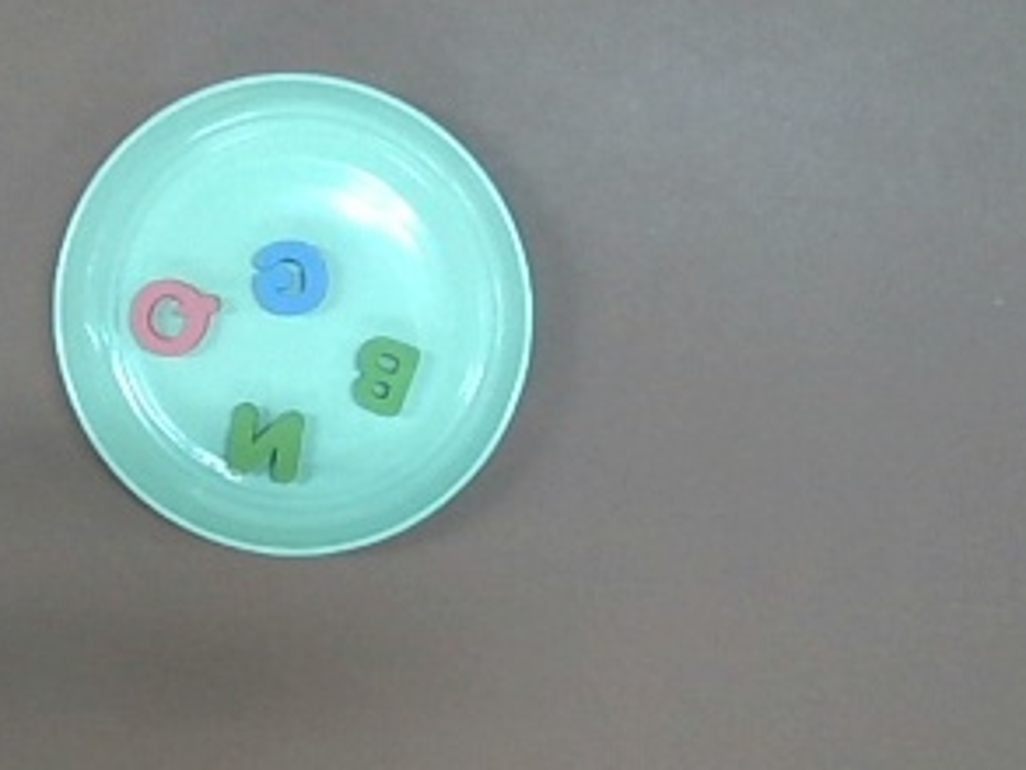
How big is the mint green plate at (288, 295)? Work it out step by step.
Real size: about 19.8 cm
Opposite edges: (294, 75), (294, 554)
Size in the image = 554 - 75 = 479 px
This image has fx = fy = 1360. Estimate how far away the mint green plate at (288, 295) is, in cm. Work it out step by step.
Distance = focal length * real size / size in the image = 1360 * 19.8 / 479 = 56.2 cm
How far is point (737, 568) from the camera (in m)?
0.599
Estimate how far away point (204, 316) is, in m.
0.579
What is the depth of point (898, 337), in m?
0.579
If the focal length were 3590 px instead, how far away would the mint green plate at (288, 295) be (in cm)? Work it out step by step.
Distance = focal length * real size / size in the image = 3590 * 19.8 / 479 = 148.4 cm
